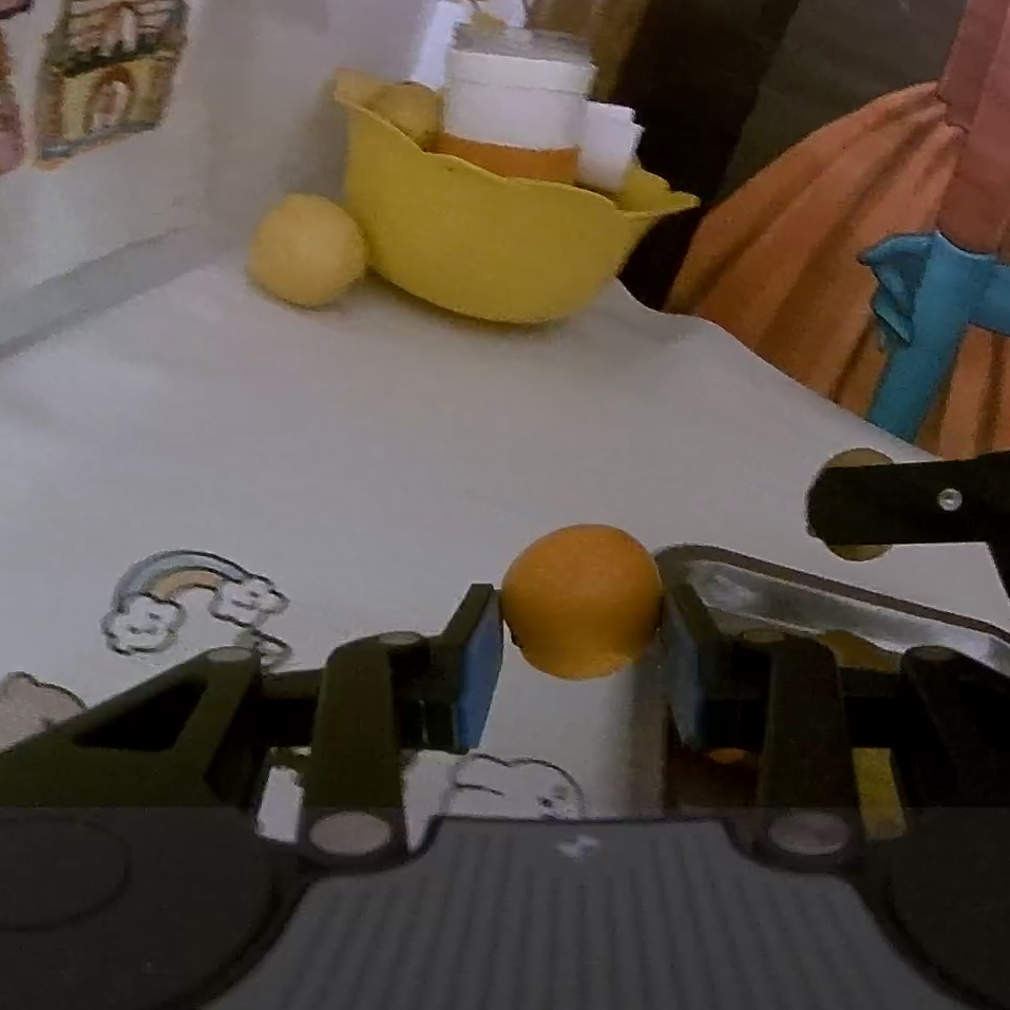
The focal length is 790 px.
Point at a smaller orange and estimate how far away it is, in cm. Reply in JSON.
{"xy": [582, 596], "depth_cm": 14.8}
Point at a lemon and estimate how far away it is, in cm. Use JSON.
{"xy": [306, 248], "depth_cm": 36.2}
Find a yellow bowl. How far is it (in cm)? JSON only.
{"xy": [494, 248], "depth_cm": 39.0}
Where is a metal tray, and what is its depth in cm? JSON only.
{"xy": [745, 591], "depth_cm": 30.7}
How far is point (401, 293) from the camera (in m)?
0.437
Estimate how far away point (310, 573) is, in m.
0.242
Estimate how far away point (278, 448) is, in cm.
28.8
